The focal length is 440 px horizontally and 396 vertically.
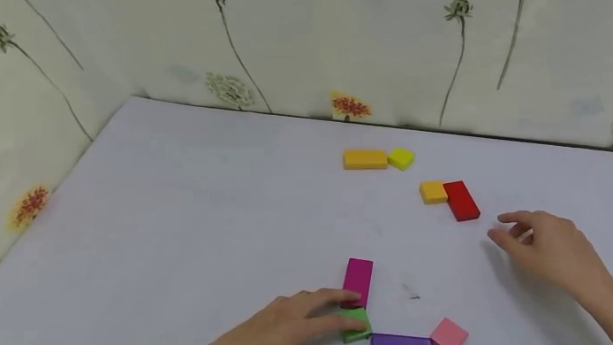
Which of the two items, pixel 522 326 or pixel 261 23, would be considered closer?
pixel 522 326

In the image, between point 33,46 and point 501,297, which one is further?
point 33,46

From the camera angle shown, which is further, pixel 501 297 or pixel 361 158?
pixel 361 158

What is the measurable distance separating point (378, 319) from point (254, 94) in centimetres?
39.5

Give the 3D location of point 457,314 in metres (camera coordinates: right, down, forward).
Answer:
(0.163, 0.169, 0.464)

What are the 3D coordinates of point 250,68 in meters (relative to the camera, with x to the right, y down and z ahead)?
(-0.077, -0.161, 0.617)

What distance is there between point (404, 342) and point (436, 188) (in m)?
0.223

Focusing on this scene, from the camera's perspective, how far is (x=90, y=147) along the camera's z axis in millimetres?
657

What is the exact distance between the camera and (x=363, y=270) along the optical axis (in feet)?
1.652

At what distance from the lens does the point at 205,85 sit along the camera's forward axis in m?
0.680

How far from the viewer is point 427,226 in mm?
560

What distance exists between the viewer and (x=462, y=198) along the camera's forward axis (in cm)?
56.4

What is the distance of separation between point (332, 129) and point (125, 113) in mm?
322

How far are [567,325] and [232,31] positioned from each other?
54.4 centimetres

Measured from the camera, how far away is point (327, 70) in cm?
59.7

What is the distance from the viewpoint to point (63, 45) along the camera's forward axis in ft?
1.923

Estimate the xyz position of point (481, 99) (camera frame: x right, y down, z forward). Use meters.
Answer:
(0.245, -0.113, 0.587)

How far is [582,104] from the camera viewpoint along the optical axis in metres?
0.555

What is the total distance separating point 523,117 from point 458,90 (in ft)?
0.340

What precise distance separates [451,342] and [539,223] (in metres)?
0.169

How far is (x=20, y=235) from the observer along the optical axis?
0.549 m
